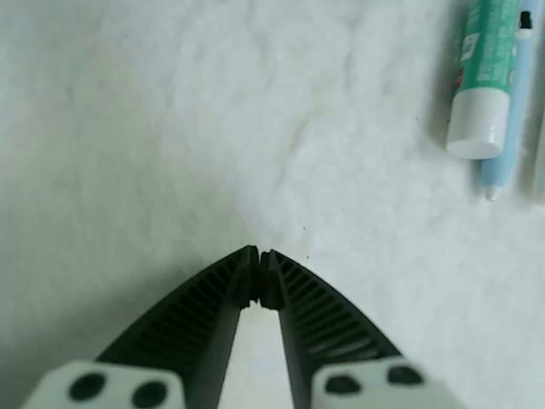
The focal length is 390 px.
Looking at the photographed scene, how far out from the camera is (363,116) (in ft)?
0.546

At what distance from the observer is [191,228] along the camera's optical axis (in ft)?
0.480

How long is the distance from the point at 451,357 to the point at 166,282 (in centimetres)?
11.8

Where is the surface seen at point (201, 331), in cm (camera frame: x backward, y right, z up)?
(-9.1, -1.6, -3.1)

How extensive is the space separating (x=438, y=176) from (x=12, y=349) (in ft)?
0.582

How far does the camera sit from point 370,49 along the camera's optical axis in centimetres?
17.2

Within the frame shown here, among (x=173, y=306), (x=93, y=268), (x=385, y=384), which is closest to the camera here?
(x=385, y=384)

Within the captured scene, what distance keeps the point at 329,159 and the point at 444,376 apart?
0.324 feet

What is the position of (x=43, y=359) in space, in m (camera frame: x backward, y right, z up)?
(-0.135, -0.079, -0.056)

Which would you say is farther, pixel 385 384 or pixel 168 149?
pixel 168 149

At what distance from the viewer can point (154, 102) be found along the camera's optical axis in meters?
0.153

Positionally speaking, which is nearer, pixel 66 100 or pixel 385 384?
pixel 385 384

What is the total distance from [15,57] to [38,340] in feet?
0.346

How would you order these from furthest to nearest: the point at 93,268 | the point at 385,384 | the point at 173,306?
the point at 93,268 → the point at 173,306 → the point at 385,384

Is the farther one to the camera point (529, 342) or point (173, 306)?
point (529, 342)

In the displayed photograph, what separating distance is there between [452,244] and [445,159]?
3.7cm

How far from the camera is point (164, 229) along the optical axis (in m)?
0.145

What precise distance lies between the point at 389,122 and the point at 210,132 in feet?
0.254

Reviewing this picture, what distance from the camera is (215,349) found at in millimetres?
92

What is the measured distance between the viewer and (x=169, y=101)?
0.505 feet

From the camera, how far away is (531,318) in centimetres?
16.5

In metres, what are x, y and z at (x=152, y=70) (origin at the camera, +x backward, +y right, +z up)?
(-0.155, -0.046, 0.052)

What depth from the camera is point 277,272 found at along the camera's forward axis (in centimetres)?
11.6
